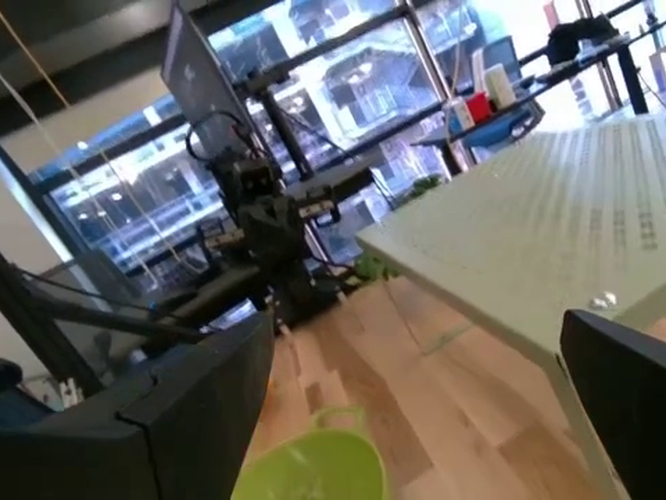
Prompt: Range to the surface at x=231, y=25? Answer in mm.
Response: about 3486 millimetres

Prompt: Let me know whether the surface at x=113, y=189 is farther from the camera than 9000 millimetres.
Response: no

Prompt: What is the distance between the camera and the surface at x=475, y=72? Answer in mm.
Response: about 3173 millimetres

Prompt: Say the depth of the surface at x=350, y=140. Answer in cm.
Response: about 358.9 centimetres

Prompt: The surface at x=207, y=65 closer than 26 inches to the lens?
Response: no

